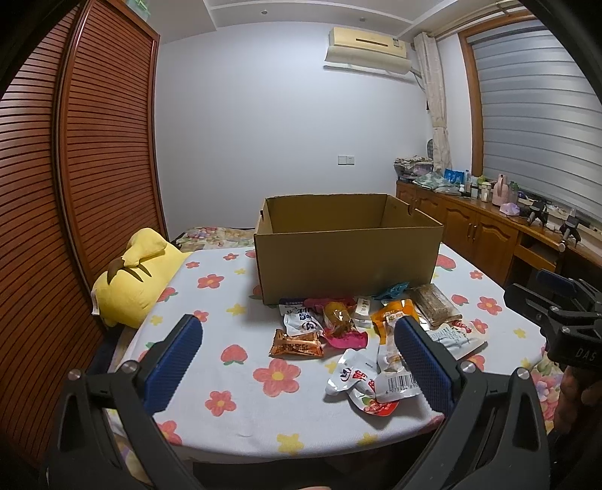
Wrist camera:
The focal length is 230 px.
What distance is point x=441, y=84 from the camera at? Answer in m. 1.463 metres
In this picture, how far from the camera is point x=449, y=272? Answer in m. 0.421 metres
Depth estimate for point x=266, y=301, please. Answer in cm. 36.2 centimetres
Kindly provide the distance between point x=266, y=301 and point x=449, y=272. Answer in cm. 38.5 centimetres
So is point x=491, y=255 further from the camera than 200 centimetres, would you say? No
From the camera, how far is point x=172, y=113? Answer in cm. 170.1 centimetres
